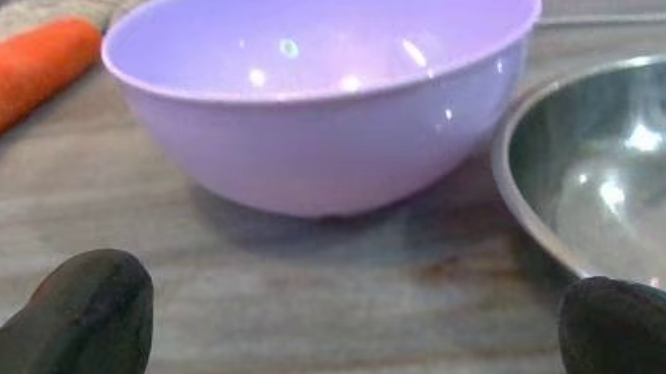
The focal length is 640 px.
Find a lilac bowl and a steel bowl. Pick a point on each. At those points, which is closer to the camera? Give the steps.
Lilac bowl: at (275, 112), depth ~ 15.8 cm
Steel bowl: at (665, 172), depth ~ 19.3 cm
Comparison: 15.8 < 19.3
Answer: lilac bowl
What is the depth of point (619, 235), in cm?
18.3
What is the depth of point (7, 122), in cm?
29.0
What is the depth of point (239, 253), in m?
0.206
